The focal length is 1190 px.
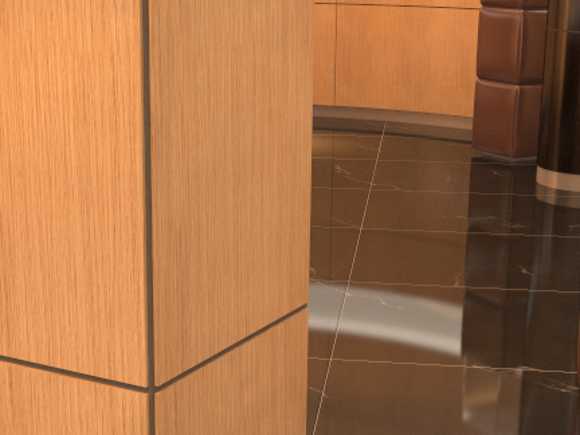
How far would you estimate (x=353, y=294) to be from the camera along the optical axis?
16.4 ft

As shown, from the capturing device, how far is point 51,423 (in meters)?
1.46

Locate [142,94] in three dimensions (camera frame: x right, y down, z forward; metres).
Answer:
(-0.16, -0.13, 1.31)

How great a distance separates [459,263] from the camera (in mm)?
5515

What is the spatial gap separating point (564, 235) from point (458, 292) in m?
1.23

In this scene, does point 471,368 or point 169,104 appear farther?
point 471,368

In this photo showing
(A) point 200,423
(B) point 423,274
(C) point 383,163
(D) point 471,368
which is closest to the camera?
(A) point 200,423

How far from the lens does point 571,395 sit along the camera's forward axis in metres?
3.93

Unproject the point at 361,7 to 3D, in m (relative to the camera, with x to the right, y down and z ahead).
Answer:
(0.58, -1.69, 9.67)

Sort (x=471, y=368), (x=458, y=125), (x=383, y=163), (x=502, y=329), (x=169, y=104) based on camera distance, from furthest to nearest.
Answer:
(x=458, y=125) > (x=383, y=163) > (x=502, y=329) > (x=471, y=368) > (x=169, y=104)

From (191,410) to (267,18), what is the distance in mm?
501

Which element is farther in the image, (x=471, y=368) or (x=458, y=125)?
(x=458, y=125)

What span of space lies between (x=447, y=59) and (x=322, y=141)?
1346 millimetres

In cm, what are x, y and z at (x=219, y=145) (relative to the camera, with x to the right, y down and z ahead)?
(-9, -9, 144)

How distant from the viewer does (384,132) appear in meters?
9.27

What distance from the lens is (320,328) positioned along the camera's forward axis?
15.0ft

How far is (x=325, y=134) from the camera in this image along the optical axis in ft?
29.9

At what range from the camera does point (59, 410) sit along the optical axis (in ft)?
4.76

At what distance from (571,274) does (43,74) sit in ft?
14.1

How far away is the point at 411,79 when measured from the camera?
31.5 feet

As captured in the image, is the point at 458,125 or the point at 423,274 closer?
the point at 423,274

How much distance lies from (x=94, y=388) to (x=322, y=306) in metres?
3.44

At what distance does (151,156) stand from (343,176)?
6.21m
